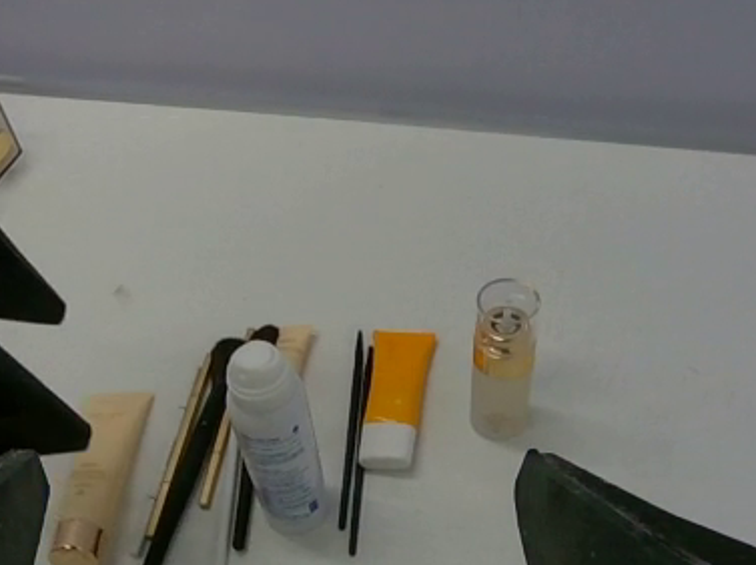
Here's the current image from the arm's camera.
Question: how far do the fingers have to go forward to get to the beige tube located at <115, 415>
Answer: 0.253 m

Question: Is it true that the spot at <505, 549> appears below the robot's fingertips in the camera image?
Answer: yes

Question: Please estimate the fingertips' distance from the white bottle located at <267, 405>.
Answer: 0.249 m

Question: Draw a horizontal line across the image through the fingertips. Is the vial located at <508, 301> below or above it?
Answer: above

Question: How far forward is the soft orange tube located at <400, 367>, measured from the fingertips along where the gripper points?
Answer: 0.271 m

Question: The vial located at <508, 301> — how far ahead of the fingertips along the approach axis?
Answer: 0.233 m

